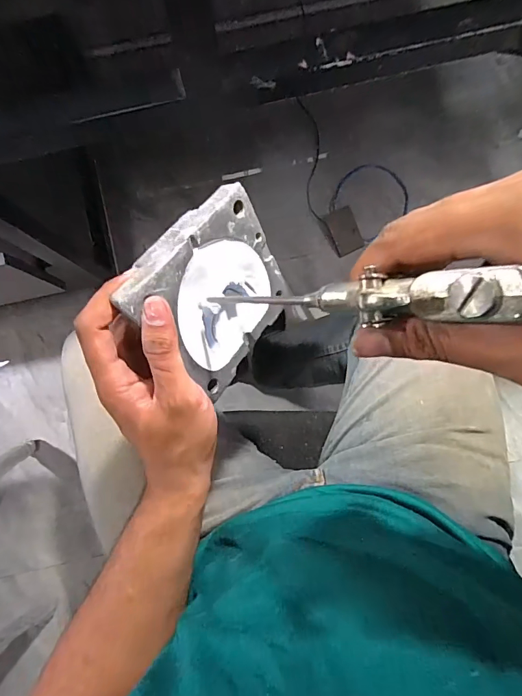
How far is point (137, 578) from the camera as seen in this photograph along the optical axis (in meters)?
0.278

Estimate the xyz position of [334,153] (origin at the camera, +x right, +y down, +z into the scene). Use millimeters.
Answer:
(184, -487, 1011)

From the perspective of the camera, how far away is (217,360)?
0.311 m

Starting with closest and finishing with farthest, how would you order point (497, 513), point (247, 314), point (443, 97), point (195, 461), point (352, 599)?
point (352, 599) < point (195, 461) < point (247, 314) < point (497, 513) < point (443, 97)

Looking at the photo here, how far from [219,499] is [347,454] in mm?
153

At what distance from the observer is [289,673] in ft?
0.650

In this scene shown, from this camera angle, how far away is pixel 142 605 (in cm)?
28.1

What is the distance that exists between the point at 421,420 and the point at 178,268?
0.323 meters

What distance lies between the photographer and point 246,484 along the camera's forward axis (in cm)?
45.3

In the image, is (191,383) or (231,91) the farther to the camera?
(231,91)

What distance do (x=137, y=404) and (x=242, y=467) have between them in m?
0.248

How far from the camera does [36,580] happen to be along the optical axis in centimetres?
95.2

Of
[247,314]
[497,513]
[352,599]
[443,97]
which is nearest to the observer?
[352,599]

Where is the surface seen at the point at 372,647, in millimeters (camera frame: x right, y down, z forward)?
(56, 150, 203)

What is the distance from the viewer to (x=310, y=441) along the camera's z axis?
552 mm

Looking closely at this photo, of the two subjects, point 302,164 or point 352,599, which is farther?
point 302,164

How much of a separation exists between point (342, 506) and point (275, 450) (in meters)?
0.210

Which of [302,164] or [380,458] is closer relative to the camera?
[380,458]

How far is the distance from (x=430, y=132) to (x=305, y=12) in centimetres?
41.6

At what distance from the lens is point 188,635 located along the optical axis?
0.846 feet

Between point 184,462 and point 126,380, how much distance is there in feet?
0.217

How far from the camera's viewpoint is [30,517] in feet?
3.135

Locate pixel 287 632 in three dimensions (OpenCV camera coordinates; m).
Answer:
(0.015, 0.158, 0.224)
